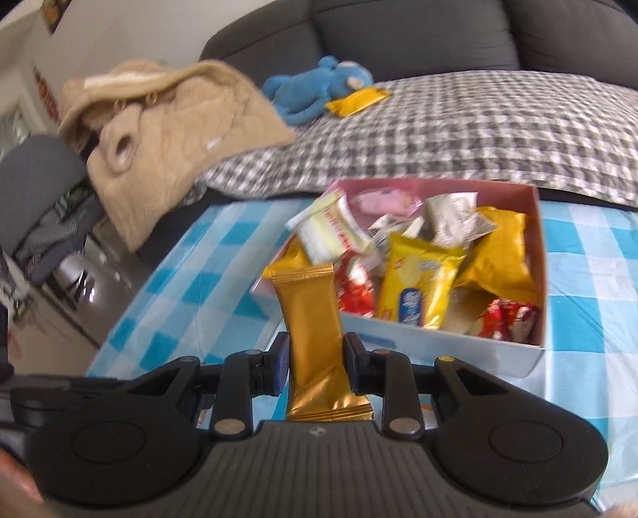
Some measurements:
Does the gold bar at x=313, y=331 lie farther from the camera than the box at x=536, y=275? no
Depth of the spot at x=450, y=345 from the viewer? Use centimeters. 18.4 centimeters
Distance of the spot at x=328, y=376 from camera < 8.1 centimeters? no
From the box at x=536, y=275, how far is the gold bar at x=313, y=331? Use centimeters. 18.7 centimeters
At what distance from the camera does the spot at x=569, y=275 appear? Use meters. 0.206 meters
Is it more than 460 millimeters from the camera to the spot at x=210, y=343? no
